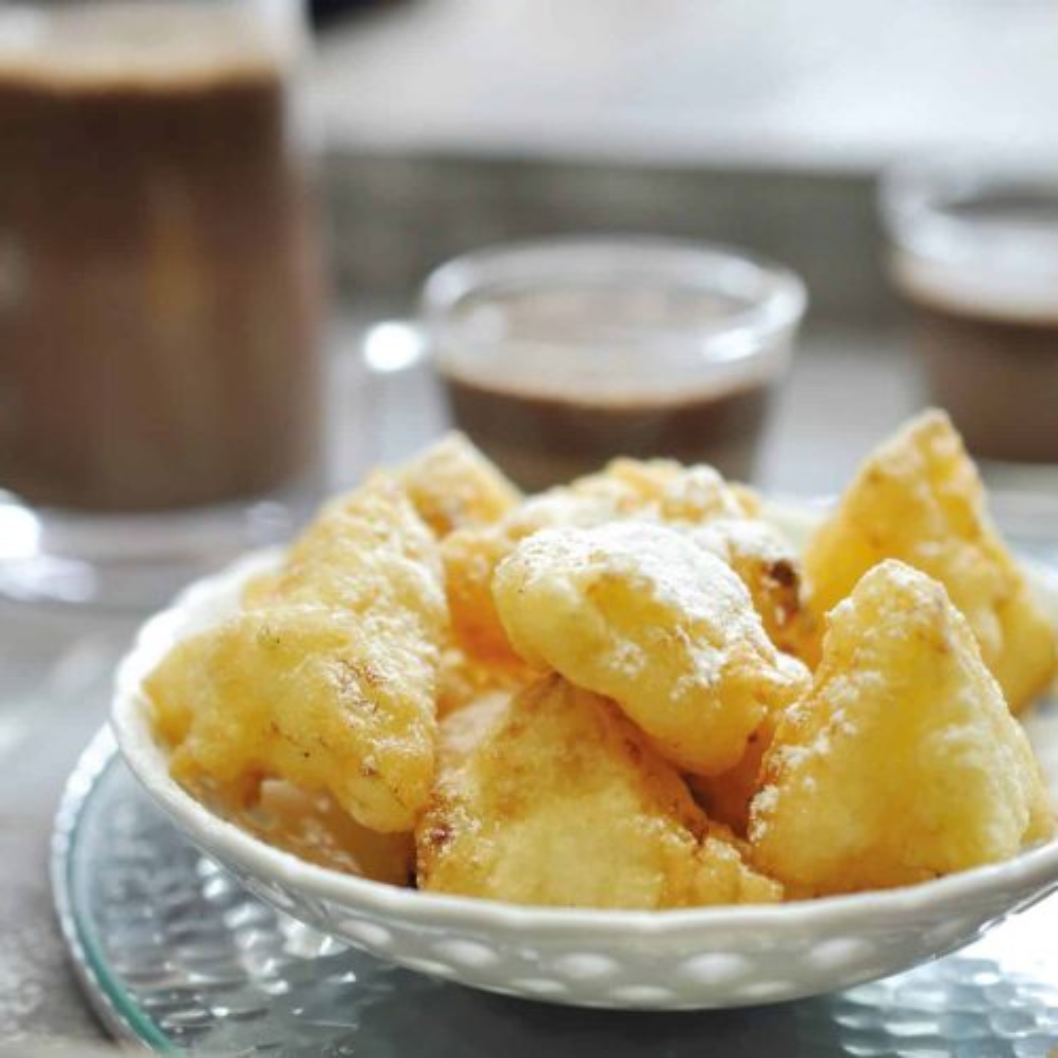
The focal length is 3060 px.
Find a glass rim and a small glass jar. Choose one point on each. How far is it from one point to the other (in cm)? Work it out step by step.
Glass rim: at (631, 257), depth: about 66.7 cm
Small glass jar: at (610, 352), depth: about 61.3 cm
Difference across the image: about 2.5 cm
Depth difference = 66.7 - 61.3 = 5.4 cm
Straight-line distance = sqrt(difference across the image^2 + depth difference^2) = sqrt(2.5^2 + 5.4^2) = 6.0 cm
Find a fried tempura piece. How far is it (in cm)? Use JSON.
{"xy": [570, 813], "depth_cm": 43.6}
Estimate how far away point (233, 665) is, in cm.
45.9
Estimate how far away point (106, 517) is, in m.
0.644
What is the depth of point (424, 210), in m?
0.833
